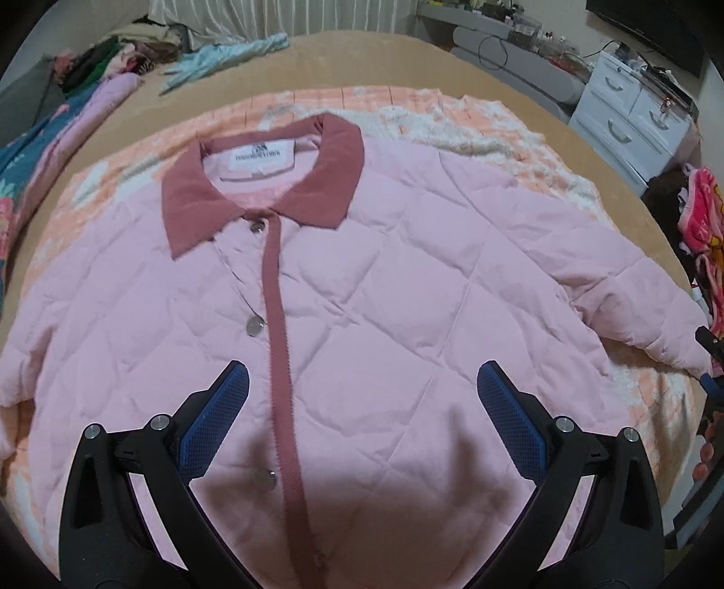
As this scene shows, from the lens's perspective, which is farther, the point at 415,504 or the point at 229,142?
the point at 229,142

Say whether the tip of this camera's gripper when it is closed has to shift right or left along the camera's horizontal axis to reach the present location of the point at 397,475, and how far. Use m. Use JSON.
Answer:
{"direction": "right", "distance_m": 0.020}

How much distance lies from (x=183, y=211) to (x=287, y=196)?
106 millimetres

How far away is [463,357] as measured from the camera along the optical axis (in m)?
0.17

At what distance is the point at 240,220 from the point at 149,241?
10.0cm

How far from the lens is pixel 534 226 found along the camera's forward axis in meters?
0.22

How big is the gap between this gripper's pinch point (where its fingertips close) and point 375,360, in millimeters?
40

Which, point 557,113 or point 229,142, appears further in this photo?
point 557,113

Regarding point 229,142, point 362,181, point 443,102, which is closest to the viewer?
point 362,181

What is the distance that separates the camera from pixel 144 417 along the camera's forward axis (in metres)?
0.13

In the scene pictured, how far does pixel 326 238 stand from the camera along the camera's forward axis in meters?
0.22

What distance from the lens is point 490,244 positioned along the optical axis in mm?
215

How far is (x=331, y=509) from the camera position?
116 mm

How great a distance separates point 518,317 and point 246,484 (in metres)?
0.21

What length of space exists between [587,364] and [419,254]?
16.5cm

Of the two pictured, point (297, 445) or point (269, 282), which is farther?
point (269, 282)

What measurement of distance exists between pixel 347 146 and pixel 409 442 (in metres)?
0.27

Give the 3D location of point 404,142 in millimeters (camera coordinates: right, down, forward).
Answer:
(50, -171, 293)

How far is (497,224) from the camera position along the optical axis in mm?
225

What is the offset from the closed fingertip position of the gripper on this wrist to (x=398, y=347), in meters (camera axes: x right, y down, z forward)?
(0.024, 0.003, 0.043)

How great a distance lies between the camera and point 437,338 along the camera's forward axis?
0.580ft

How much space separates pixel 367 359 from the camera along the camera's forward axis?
0.555 feet

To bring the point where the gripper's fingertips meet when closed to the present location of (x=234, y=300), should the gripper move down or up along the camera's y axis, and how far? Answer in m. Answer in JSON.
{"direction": "up", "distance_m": 0.026}

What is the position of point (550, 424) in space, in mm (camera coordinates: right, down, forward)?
(56, 41, 62)

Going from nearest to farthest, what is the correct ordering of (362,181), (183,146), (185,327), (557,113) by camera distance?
1. (185,327)
2. (362,181)
3. (183,146)
4. (557,113)

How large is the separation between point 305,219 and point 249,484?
0.662 feet

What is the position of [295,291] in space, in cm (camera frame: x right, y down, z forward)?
(-4.7, 0.2, 19.3)
